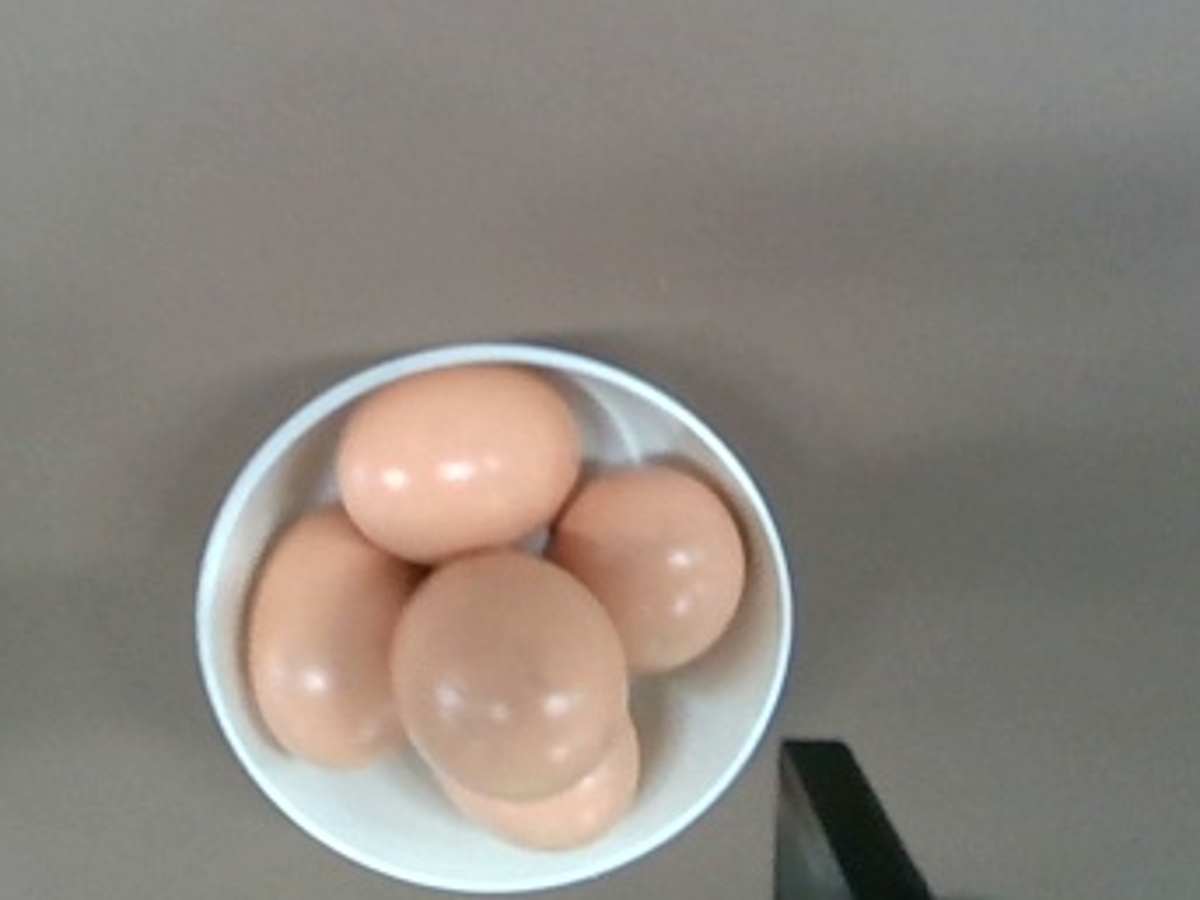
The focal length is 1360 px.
1. What's the biggest dimension of the egg at (460,460)? Give it in cm.
That's around 4.9 cm.
2. open gripper how much for the egg at (460,460)? Give it in cm.
Somewhere near 3.5 cm.
3. With the gripper opened to 5 cm, will the bowl at (383,814) fit between the fingers?
no
4. In this picture, how far from the camera is the egg at (460,460)? Give it in cm.
I'd say 26.4 cm.
5. How far from the camera would you say the bowl at (383,814) is? Give it in cm.
About 28.7 cm.
